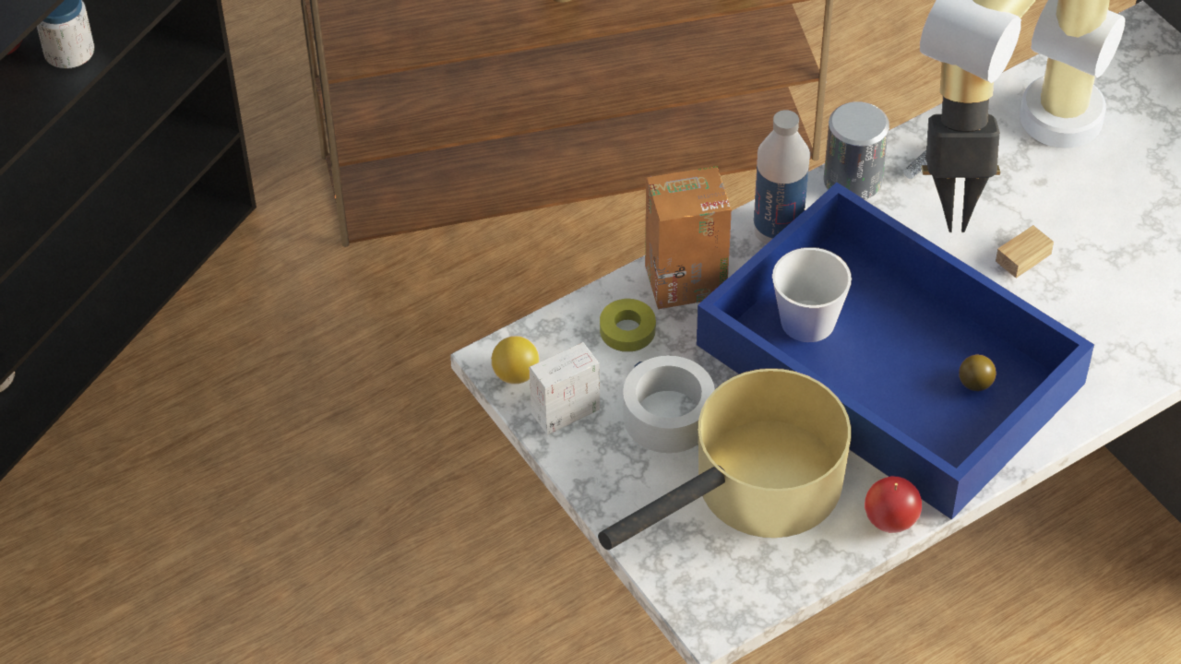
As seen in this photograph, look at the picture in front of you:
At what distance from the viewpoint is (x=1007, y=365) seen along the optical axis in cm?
295.4

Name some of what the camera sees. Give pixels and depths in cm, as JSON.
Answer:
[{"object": "box", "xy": [565, 388], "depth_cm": 285.2}]

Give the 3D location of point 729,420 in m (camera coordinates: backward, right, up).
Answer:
(-2.882, 0.160, -0.103)

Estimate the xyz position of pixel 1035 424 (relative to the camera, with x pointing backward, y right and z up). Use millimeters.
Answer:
(-2871, 512, -107)

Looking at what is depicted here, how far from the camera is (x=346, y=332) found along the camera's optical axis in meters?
4.118

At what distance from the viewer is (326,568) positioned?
3.827 metres

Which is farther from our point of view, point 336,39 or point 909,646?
point 336,39

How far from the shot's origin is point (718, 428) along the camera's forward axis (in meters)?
2.874

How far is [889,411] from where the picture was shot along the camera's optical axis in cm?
291.2

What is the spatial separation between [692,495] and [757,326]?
0.339m

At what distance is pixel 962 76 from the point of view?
2.843 m

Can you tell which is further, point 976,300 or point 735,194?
point 735,194

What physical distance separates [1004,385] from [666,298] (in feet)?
1.358

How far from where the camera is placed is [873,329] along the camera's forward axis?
2990 millimetres

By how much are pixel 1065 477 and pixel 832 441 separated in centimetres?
116.3

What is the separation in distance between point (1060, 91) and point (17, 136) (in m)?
1.504

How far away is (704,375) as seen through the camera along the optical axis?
2.891 metres

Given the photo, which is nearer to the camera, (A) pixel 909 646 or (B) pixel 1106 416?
(B) pixel 1106 416
